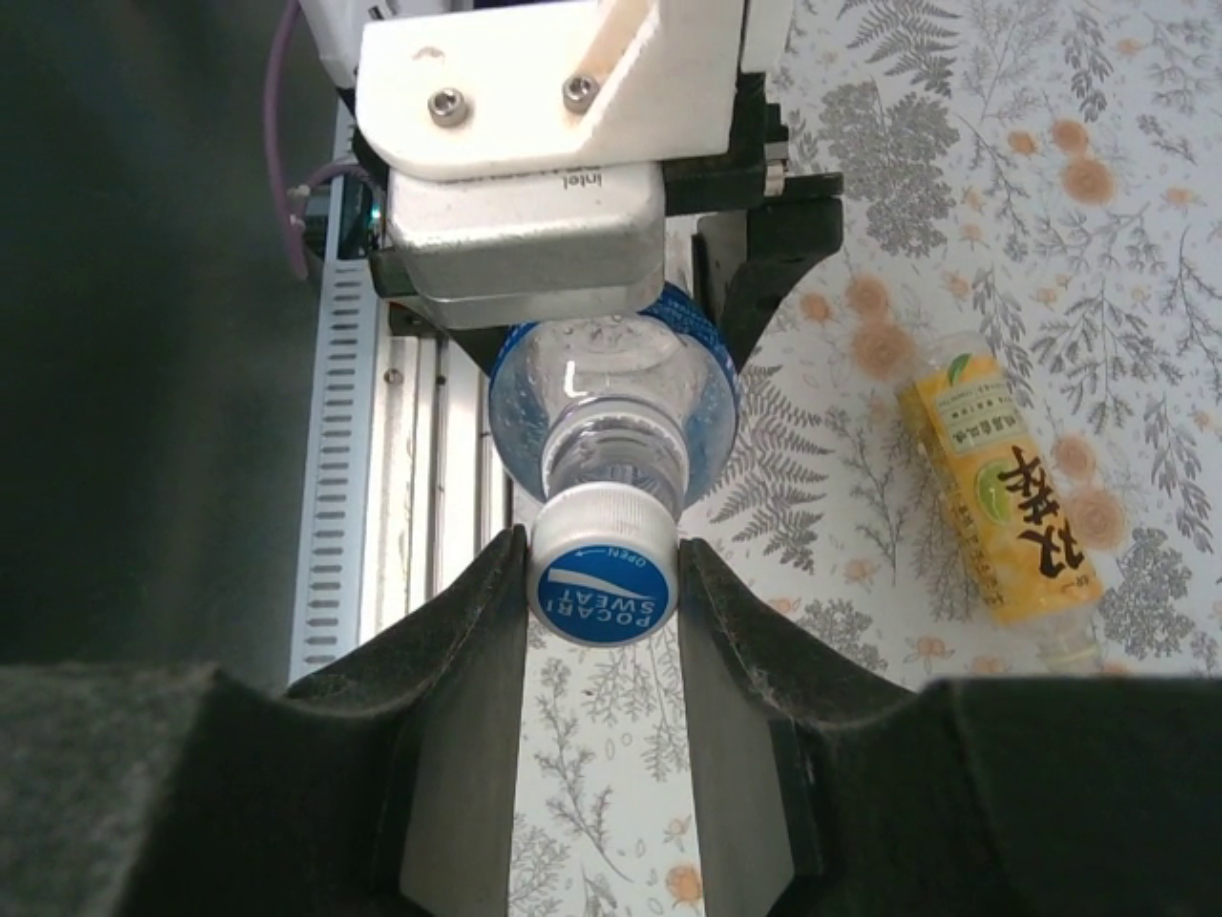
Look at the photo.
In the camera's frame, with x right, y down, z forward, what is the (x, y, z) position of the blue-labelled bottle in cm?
(0.0, -0.9, 16.2)
